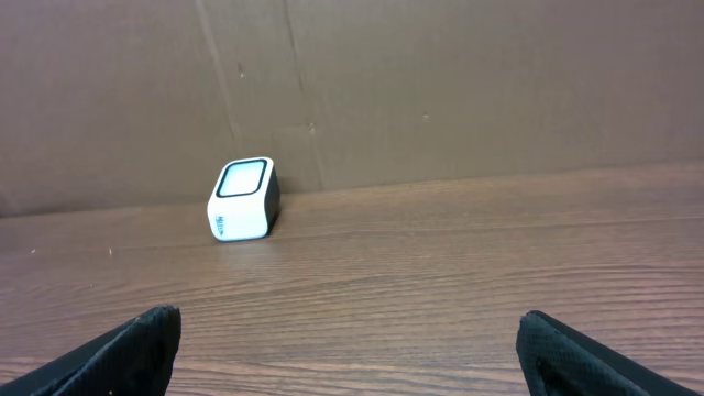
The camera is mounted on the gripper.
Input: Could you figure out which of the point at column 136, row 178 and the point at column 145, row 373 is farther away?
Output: the point at column 136, row 178
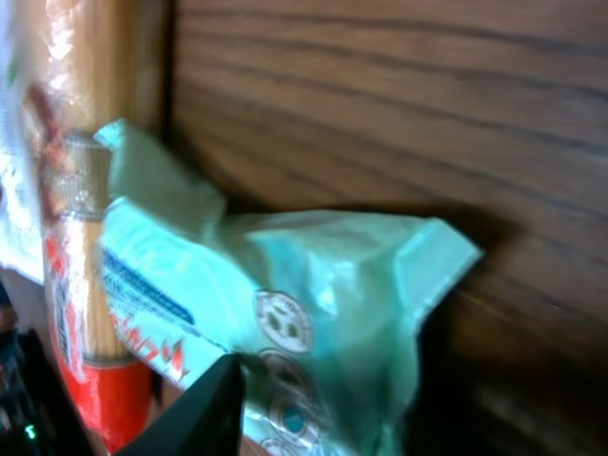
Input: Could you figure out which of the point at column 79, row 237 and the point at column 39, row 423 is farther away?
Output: the point at column 39, row 423
